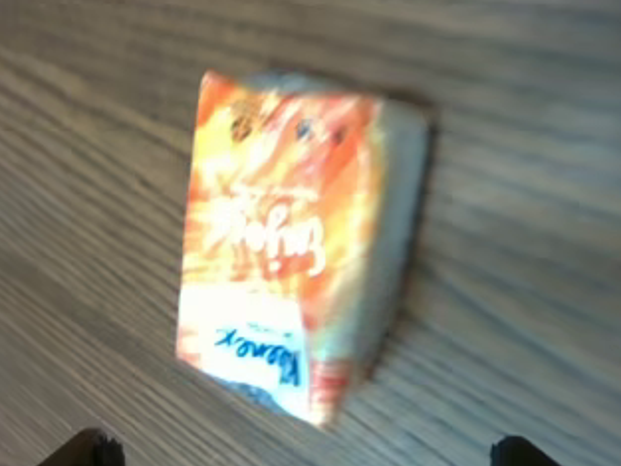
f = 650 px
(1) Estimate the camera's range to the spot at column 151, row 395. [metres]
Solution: The distance between the lens and the spot at column 151, row 395 is 0.216 metres.
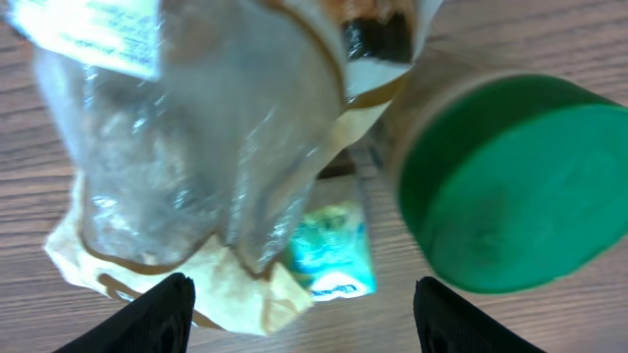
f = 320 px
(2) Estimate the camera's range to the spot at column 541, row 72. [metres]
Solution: The distance between the lens and the spot at column 541, row 72 is 0.153 metres.
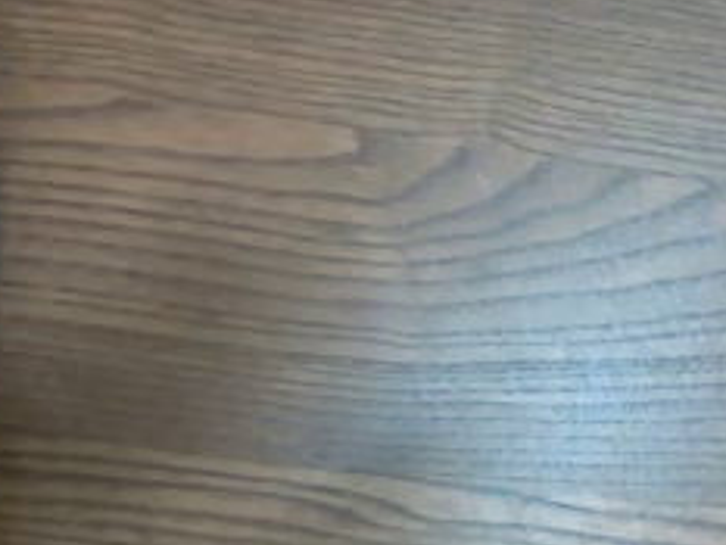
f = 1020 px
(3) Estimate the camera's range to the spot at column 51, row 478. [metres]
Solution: The distance between the lens and the spot at column 51, row 478 is 0.354 metres.
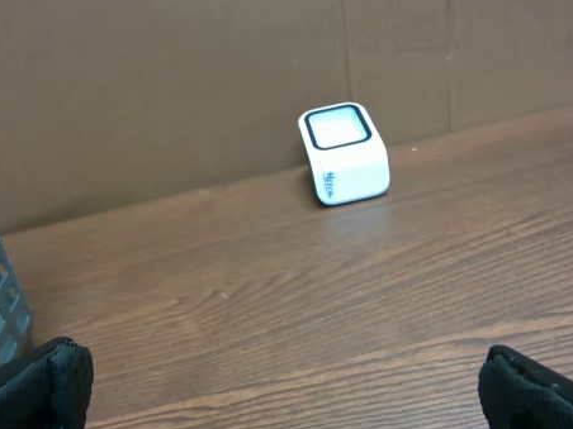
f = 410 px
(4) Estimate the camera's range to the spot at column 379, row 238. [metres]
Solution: The distance between the lens and the spot at column 379, row 238 is 0.425 metres.
